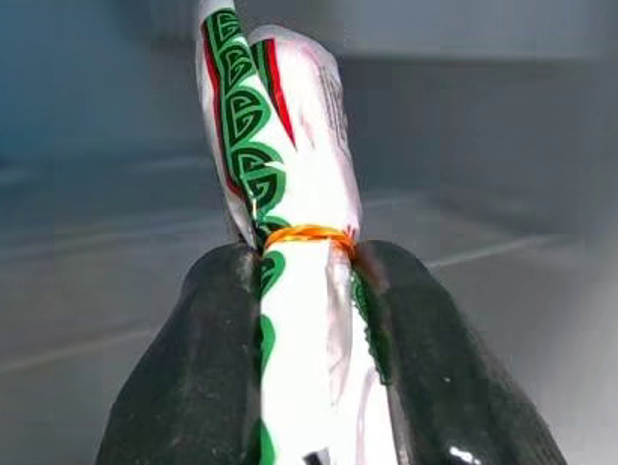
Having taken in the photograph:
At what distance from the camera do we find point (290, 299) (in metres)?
0.074

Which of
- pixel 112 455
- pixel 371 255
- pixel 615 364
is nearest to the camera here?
pixel 112 455

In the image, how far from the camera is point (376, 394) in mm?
68

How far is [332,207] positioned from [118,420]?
0.141 feet

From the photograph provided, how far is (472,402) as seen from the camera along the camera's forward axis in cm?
6.4

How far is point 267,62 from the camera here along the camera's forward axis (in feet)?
0.327

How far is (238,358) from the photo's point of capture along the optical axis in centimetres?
6.5

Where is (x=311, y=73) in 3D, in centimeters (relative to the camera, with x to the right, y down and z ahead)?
(0.0, -2.6, 10.1)

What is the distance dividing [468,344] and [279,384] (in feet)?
0.069

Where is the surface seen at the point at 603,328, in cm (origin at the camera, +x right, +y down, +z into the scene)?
(16.6, 5.4, 36.6)

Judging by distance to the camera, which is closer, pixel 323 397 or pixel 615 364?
pixel 323 397

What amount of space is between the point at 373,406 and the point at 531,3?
28.1 centimetres

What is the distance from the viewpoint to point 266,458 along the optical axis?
6.3 cm

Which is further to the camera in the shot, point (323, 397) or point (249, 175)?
point (249, 175)

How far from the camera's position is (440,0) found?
26.2 cm

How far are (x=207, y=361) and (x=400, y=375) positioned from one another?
20 millimetres

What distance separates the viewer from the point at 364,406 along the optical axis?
6.7 cm
